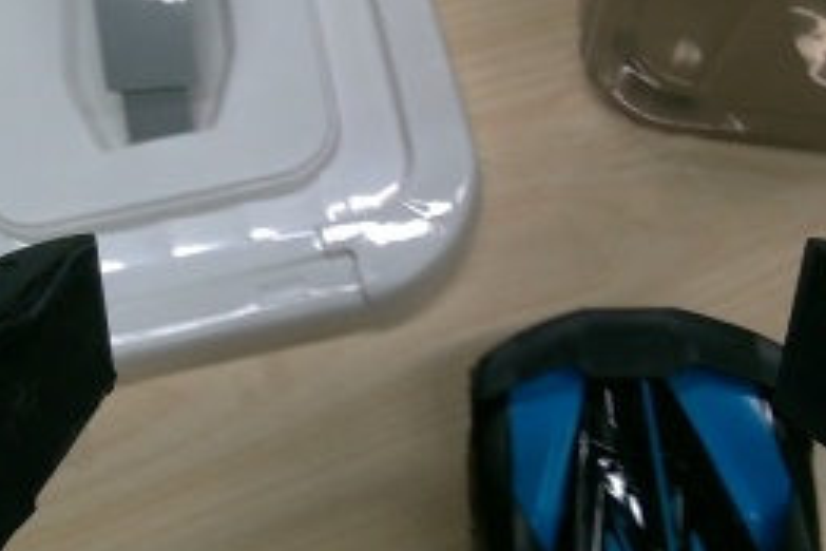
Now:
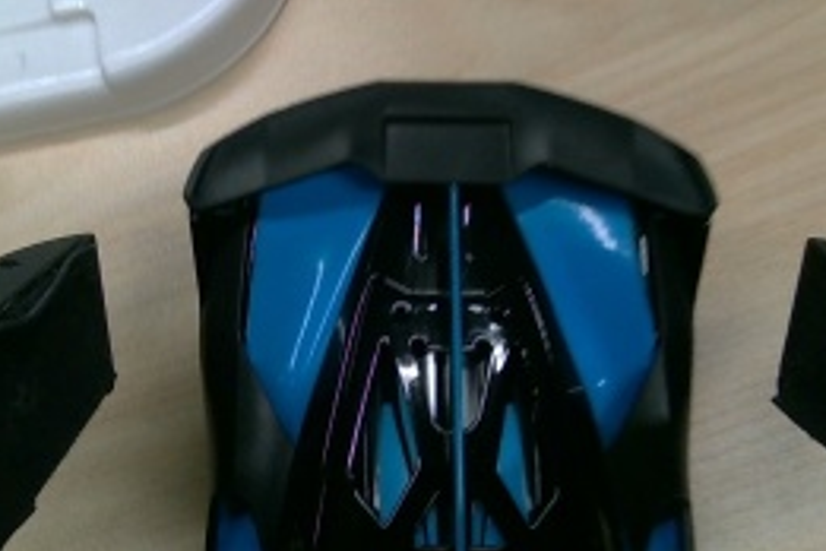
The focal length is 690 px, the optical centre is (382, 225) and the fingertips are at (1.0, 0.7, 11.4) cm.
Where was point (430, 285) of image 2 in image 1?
[623, 446]
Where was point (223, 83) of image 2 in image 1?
[436, 294]
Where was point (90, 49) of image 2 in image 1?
[352, 274]
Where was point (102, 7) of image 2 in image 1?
[360, 246]
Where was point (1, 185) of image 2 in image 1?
[283, 371]
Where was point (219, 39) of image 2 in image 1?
[443, 264]
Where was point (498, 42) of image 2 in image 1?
[629, 259]
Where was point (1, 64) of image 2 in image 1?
[288, 286]
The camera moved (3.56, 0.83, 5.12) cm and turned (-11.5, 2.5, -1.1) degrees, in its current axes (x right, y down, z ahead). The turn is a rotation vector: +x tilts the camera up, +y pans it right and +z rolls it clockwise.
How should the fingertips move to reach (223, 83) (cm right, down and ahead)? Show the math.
Same point in image 1: (436, 294)
Lens distortion: small
Without the rotation = (436, 294) rotated by (11.5, -2.5, 1.1) degrees = (406, 156)
Parallax in x = 406 − 223 = 183 px
Pixels from centre = 406 − 382 = 24 px
Depth = (focal length × move right − pixels from centre × move ahead) ÷ parallax = (690 × 3.56 − 24 × 5.12) ÷ 183 = (2456.4 − 122.88) ÷ 183 = 2333.52 ÷ 183 = 12.8 cm
Right of the camera = (x − centre x) × depth ÷ focal length = (223 − 382) × 12.8 ÷ 690 = -2.9 cm
Down from the camera = (y − centre y) × depth ÷ focal length = (83 − 225) × 12.8 ÷ 690 = -2.6 cm
Offset = (right, down, depth) − fingertips = (-2.9, -2.6, 12.8) − (1.0, 0.7, 11.4) = (-3.9, -3.3, 1.4) cm
Would closing now pinch that exact spot? no
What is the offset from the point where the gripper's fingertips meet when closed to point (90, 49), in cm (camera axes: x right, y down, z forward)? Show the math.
Same point in image 1: (352, 274)
Lens distortion: small
Without the rotation = (352, 274) rotated by (11.5, -2.5, 1.1) degrees = (322, 134)
Parallax in x = 322 − 90 = 232 px
Pixels from centre = 322 − 382 = -60 px
Depth = (focal length × move right − pixels from centre × move ahead) ÷ parallax = (690 × 3.56 − (-60) × 5.12) ÷ 232 = (2456.4 − (-307.2)) ÷ 232 = 2763.6 ÷ 232 = 11.9 cm
Right of the camera = (x − centre x) × depth ÷ focal length = (90 − 382) × 11.9 ÷ 690 = -5.0 cm
Down from the camera = (y − centre y) × depth ÷ focal length = (49 − 225) × 11.9 ÷ 690 = -3.0 cm
Offset = (right, down, depth) − fingertips = (-5.0, -3.0, 11.9) − (1.0, 0.7, 11.4) = (-6.0, -3.7, 0.5) cm
Would closing now pinch that exact spot? no
